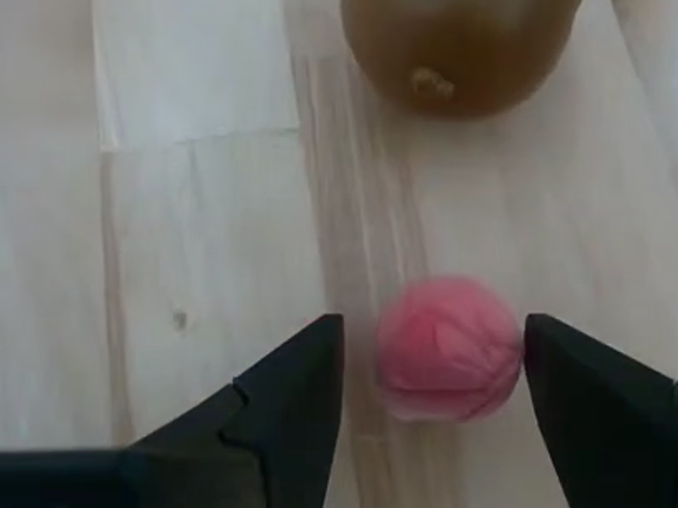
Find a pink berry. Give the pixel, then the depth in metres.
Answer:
[451, 349], 0.099 metres

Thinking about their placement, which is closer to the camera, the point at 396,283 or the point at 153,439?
the point at 153,439

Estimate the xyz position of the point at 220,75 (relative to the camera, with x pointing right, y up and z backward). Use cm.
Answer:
(-3.0, 4.5, -13.8)

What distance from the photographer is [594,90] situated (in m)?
0.14

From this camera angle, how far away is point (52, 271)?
0.407ft

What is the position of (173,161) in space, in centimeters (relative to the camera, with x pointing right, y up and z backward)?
(-3.9, 2.2, -13.2)

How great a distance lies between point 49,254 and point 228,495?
0.310 feet

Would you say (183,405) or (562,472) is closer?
(562,472)

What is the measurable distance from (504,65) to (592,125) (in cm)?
4.7

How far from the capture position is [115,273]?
124 mm

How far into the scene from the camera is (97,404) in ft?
0.38

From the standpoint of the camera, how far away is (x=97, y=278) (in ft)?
0.41

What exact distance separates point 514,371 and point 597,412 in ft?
0.10

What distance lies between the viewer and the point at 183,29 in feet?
0.47

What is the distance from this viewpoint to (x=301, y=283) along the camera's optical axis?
4.87 inches

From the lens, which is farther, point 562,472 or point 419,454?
point 419,454

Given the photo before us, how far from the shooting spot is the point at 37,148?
132mm

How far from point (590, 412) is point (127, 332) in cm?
9.4
